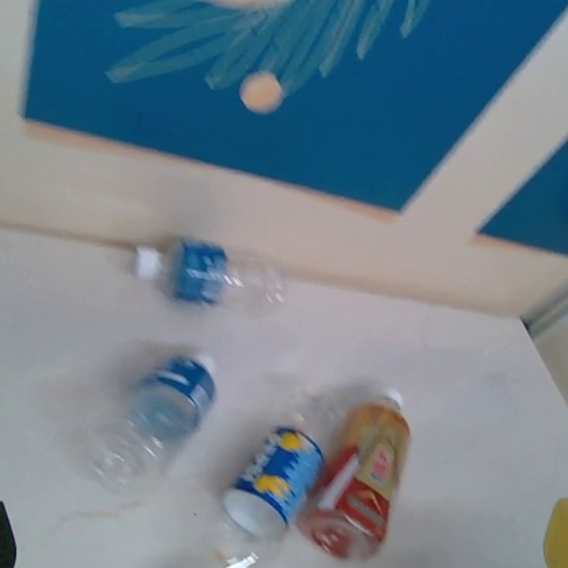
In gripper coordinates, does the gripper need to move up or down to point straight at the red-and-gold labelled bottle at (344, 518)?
It's down.

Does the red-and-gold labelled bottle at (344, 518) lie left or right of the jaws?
My answer: right.

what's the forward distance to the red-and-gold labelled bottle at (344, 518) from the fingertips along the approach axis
25.6 centimeters forward.

